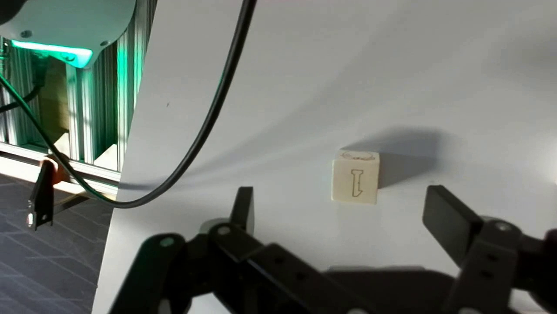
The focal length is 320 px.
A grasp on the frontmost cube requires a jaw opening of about 3.1 cm.
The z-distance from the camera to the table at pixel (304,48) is 23.0 cm.
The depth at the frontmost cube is 21.4 cm.
